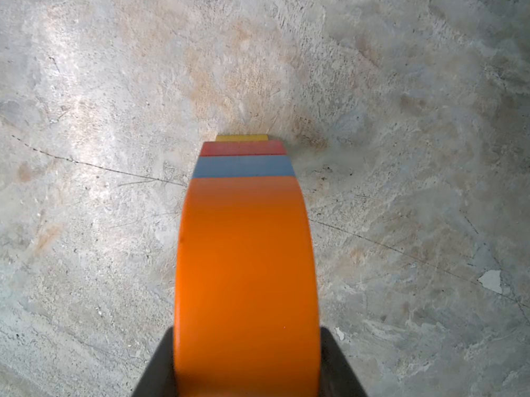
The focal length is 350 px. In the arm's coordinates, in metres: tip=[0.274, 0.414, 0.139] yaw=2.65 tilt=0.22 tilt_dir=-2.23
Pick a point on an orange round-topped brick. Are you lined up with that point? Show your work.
Orange round-topped brick: pixel (246, 285)
Where the gripper would land: (243, 350)
Error right in the image ≈ 0.000 m
Error up in the image ≈ 0.025 m
Image right, in the arm's axes = (cos(yaw), sin(yaw)) = (cos(2.65), sin(2.65)) = (-0.882, 0.472)
Image up, in the arm's axes = (-sin(yaw), cos(yaw)) = (-0.472, -0.882)
Move = error right · image right + error up · image up = 0.000 · (-0.882, 0.472) + 0.025 · (-0.472, -0.882) = (-0.012, -0.022) m
New position = tip + move = (0.274, 0.414) + (-0.012, -0.022) = (0.262, 0.392) m
Distance to move = √((-0.012)² + (-0.022)²) = 0.025 m
Lined up (within 0.02 m)? 0.025 ≥ 0.02, so no
